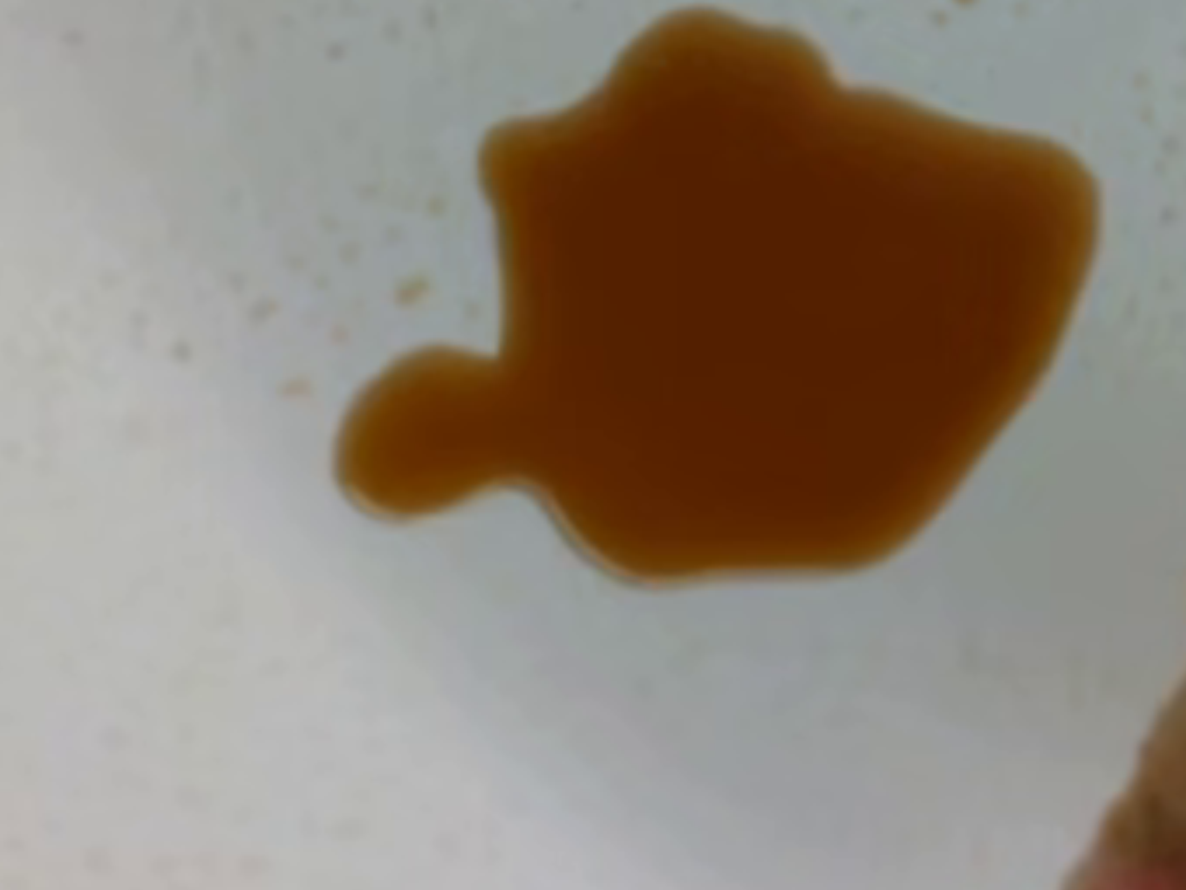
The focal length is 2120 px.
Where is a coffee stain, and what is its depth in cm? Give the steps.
Location: (737, 340)
Edge pixels: (621, 574), (831, 72)
Apparent size = √((831 - 621)² + (574 - 72)²) = 544 px
True size ≈ 5.1 cm
Distance from the camera = focal length × true size / apparent size = 2120 × 5.1 / 544 = 19.9 cm
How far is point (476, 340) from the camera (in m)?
0.200
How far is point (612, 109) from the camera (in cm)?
20.0
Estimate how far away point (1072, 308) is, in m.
0.197
